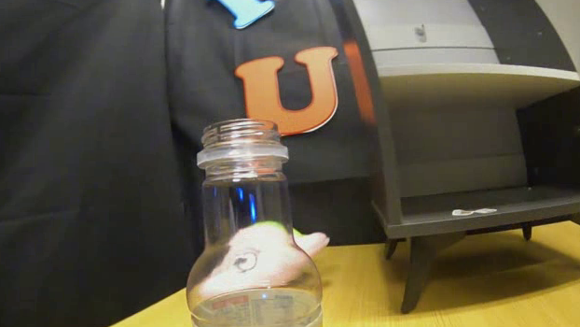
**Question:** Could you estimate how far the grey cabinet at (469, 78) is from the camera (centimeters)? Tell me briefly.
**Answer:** 30.8 centimeters.

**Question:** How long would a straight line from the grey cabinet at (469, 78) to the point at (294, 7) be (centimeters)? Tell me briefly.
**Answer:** About 71.9 centimeters, straight-line.

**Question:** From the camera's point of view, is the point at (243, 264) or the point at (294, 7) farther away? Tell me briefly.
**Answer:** The point at (294, 7), I'd say.

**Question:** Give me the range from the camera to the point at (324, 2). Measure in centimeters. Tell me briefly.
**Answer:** About 81.6 centimeters from the camera.

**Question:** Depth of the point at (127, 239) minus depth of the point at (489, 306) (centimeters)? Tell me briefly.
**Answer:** 38.2 centimeters behind.

